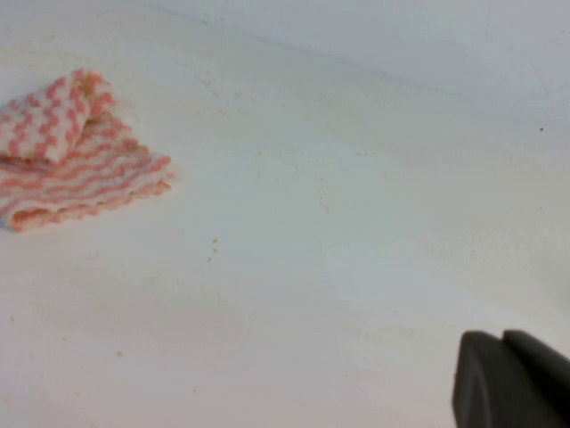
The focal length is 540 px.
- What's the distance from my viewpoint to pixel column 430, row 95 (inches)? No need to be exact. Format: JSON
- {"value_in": 20}
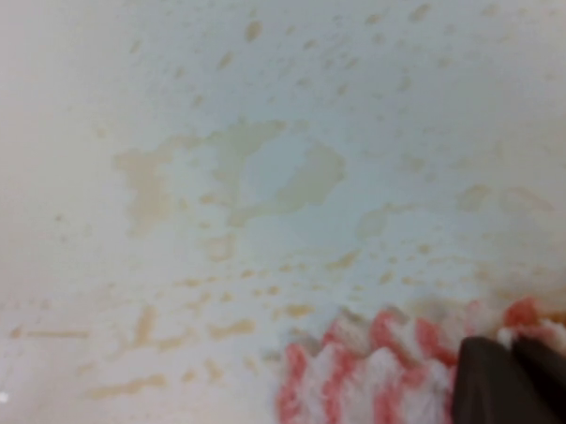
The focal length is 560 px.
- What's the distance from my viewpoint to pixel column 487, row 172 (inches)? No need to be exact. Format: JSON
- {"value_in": 5}
